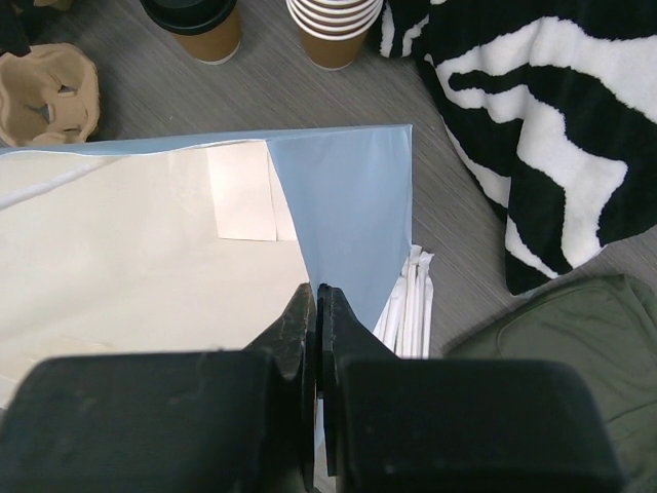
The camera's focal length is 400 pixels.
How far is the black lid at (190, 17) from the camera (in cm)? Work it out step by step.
Real size: about 6.6 cm
Opposite edges: (151, 17), (226, 17)
Size in the image = 226 - 151 = 75 px
Distance = focal length * real size / size in the image = 400 * 6.6 / 75 = 35.2 cm
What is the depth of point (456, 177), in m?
0.447
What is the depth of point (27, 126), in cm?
40.9
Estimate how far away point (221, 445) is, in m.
0.030
